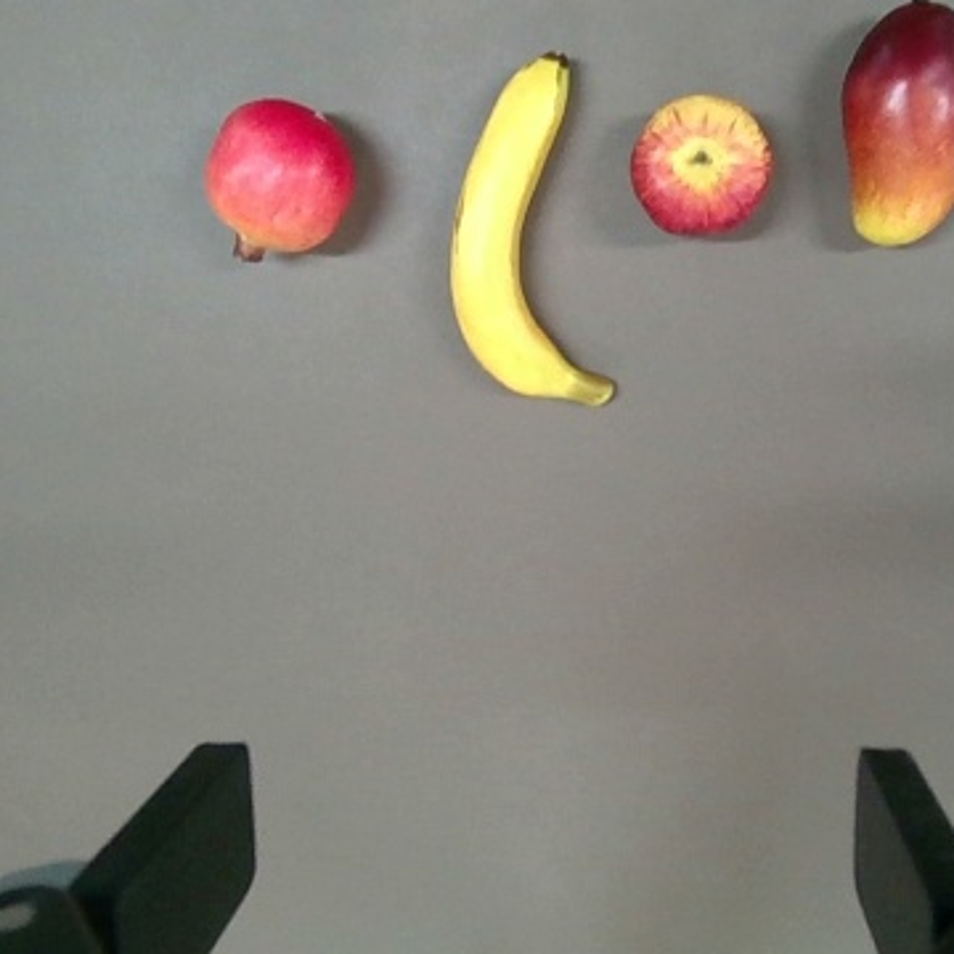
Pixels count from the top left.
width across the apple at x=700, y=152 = 3 inches
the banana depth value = 22 inches
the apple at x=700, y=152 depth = 20 inches
